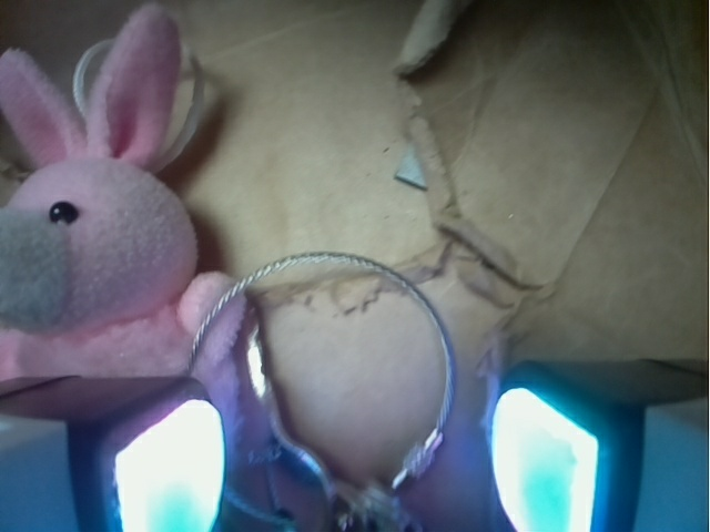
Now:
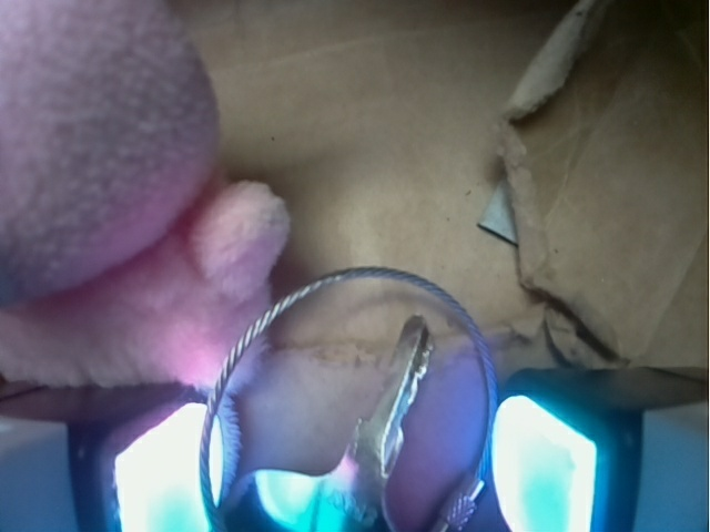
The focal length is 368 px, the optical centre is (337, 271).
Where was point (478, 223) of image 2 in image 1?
[395, 175]
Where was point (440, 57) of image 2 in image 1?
[361, 32]
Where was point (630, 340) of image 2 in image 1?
[540, 270]
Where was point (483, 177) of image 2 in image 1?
[399, 134]
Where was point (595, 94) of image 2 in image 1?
[498, 46]
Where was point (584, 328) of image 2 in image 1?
[492, 261]
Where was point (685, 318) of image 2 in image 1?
[599, 247]
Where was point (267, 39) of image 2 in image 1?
[212, 35]
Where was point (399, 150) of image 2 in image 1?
[325, 118]
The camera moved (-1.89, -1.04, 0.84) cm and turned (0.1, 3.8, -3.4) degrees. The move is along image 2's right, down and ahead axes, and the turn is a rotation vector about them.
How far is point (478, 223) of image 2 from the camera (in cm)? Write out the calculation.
In image 1: (395, 175)
Lens distortion: small
With the camera's turn undone = (395, 175) rotated by (-0.1, -3.8, 3.4) degrees = (376, 179)
Shift in x = 376 − 478 = -102 px
Pixels from centre = 376 − 337 = 39 px
Depth = (focal length × move right − pixels from centre × move ahead) ÷ shift = (368 × (-1.89) − 39 × 0.84) ÷ (-102) = (-695.52 − 32.76) ÷ (-102) = -728.28 ÷ (-102) = 7.1 cm
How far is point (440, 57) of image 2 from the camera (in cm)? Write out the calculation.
In image 1: (361, 32)
Lens distortion: too large to triangulate
Depth by eye ≈ 7.7 cm
